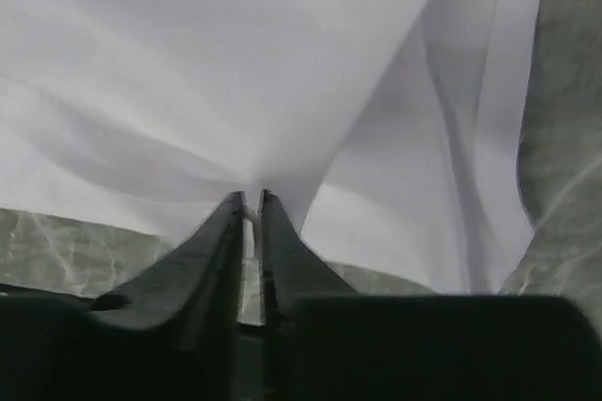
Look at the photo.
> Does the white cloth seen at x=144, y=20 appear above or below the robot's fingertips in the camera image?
Above
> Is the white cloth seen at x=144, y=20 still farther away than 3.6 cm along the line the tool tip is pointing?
Yes
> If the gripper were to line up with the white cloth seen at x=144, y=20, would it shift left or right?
left
